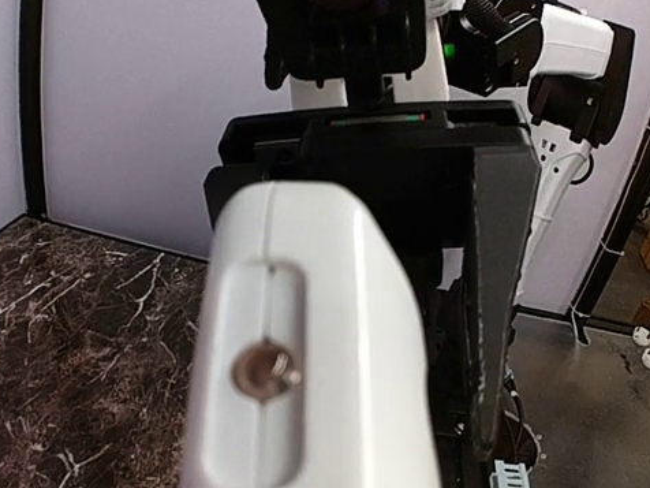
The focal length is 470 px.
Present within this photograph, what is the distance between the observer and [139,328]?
0.559 meters

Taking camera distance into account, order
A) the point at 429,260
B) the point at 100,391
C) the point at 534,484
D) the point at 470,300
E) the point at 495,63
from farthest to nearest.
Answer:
the point at 100,391, the point at 495,63, the point at 429,260, the point at 470,300, the point at 534,484

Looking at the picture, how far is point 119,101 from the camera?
27.61 inches

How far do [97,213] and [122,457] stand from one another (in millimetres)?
537

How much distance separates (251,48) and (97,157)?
0.346 meters

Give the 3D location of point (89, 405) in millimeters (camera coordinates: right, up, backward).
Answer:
(-252, -171, -437)

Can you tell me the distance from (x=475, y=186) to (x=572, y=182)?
42.0cm

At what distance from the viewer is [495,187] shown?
117 mm

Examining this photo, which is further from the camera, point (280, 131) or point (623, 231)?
point (623, 231)

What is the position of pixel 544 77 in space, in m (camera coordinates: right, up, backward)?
(0.219, 0.168, -0.415)

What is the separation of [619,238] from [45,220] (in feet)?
3.222

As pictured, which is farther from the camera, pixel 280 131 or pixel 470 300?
pixel 280 131

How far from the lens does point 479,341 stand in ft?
0.335

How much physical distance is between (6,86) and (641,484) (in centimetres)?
112.2

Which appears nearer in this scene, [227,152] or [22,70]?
[227,152]

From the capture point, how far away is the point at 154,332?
55.8 centimetres

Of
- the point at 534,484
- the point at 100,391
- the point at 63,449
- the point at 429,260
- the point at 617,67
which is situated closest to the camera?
the point at 534,484

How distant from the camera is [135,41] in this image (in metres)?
0.652

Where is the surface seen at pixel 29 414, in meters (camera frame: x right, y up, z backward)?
(-0.311, -0.178, -0.403)

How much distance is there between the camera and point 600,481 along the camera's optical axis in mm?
442

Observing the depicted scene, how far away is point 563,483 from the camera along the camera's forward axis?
437 mm

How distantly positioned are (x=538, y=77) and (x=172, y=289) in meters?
0.540

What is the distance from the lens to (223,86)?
2.179 ft
